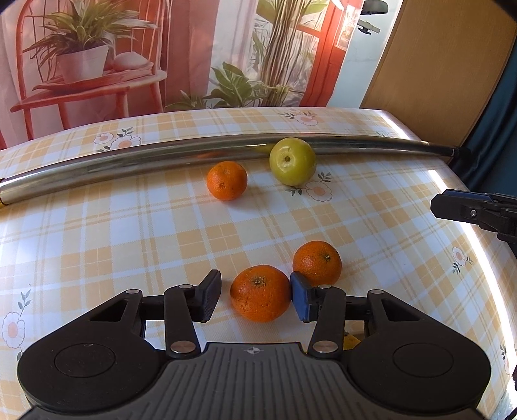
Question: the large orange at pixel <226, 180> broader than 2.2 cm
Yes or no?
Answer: yes

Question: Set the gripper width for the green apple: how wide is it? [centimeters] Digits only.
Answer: 4.6

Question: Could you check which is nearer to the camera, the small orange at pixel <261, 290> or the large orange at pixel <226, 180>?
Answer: small orange

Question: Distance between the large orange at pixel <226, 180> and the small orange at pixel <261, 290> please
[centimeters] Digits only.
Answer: 10.0

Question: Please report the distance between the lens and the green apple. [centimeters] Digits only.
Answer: 21.9

